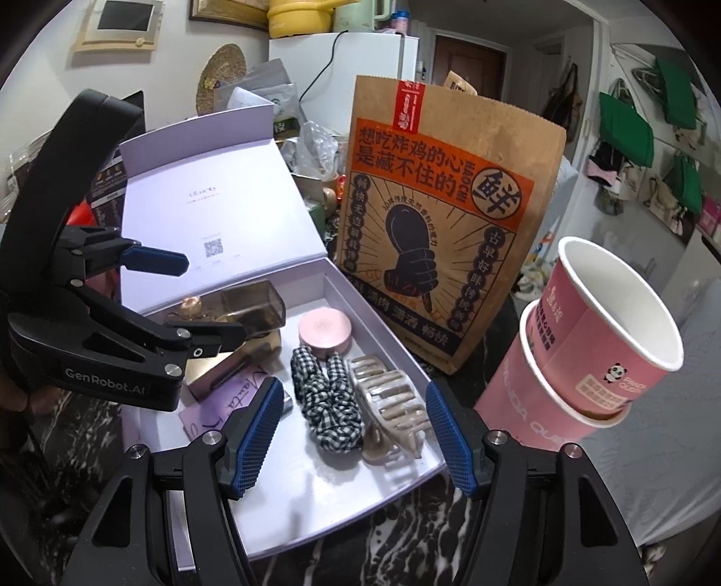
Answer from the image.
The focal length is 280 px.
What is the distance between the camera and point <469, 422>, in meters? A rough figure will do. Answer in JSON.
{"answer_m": 0.08}

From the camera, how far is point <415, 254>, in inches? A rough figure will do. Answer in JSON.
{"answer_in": 8}

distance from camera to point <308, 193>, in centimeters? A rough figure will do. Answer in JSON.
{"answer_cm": 34}

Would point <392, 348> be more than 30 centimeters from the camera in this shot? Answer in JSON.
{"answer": false}

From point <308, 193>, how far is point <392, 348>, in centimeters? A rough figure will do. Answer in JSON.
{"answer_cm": 24}

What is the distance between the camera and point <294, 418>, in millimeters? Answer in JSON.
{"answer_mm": 214}

